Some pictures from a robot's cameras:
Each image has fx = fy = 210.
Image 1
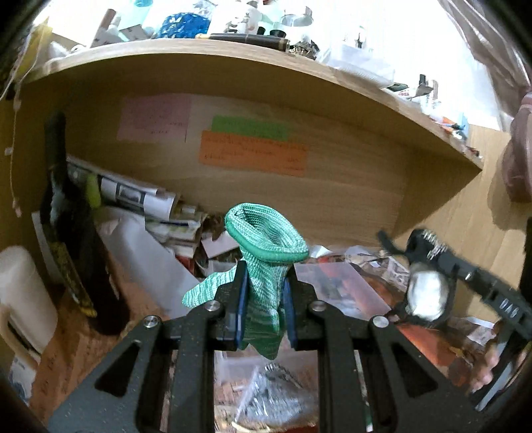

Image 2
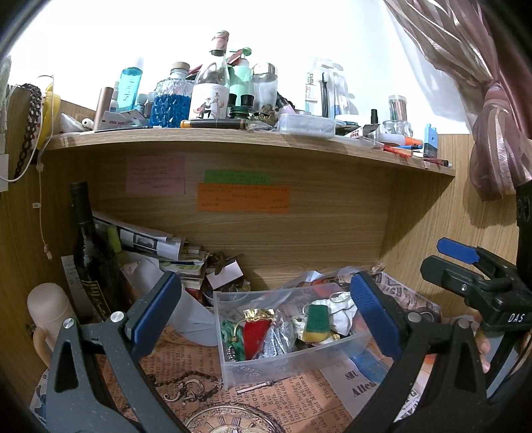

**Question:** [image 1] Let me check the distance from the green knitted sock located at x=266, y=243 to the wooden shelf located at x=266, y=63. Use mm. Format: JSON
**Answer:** {"value_mm": 137}

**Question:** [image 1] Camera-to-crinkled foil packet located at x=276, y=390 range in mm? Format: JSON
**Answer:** {"value_mm": 154}

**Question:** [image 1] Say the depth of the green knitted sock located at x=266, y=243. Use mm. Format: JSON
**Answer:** {"value_mm": 102}

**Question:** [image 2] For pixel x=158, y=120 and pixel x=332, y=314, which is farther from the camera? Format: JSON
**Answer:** {"value": "pixel x=332, y=314"}

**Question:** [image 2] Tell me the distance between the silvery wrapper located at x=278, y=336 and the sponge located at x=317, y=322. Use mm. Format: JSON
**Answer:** {"value_mm": 63}

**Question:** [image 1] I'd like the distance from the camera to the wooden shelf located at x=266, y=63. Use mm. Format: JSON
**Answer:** {"value_mm": 130}

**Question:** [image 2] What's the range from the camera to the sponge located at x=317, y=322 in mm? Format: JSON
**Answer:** {"value_mm": 268}

